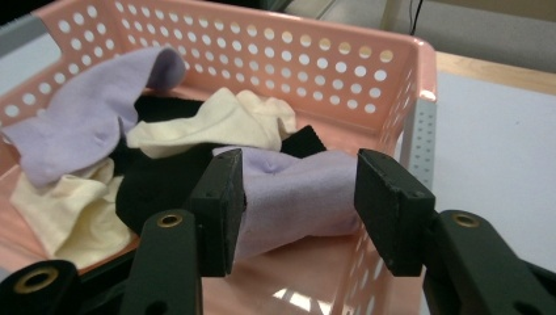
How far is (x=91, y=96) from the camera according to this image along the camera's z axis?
22.7 cm

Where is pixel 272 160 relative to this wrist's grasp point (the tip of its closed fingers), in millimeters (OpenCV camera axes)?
(-12, -4, 61)

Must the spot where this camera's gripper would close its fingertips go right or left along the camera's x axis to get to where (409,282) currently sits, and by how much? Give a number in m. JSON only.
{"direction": "right", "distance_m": 0.027}

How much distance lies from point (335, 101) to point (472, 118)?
13.0 centimetres

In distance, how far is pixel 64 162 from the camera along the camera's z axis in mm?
194

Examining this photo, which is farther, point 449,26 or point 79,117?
point 449,26

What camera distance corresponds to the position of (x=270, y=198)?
0.12m

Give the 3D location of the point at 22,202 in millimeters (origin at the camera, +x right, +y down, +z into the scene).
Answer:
(-176, 32, 196)

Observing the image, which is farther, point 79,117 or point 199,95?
point 199,95

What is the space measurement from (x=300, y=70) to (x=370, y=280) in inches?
6.84

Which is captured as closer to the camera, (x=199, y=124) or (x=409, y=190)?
(x=409, y=190)

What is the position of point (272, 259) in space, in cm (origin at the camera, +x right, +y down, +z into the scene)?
(-0.3, 6.5, 18.0)

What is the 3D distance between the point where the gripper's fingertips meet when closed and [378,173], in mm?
36

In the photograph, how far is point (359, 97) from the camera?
230 mm

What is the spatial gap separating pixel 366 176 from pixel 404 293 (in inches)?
1.35

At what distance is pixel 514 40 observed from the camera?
1.64m

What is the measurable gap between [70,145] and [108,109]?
0.04 metres

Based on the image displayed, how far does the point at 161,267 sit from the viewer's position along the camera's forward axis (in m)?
0.05

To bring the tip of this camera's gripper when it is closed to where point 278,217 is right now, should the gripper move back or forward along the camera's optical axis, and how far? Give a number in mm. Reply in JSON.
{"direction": "forward", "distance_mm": 26}

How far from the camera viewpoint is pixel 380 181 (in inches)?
3.20

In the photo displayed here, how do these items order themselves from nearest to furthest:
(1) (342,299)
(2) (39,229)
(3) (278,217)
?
1. (3) (278,217)
2. (1) (342,299)
3. (2) (39,229)

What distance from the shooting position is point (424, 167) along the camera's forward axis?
12.1 cm

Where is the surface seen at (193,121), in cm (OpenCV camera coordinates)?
(-6.6, -2.8, 22.4)

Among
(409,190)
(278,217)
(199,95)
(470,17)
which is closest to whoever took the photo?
(409,190)

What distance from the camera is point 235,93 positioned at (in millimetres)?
277

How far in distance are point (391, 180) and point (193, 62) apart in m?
0.24

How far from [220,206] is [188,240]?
13 millimetres
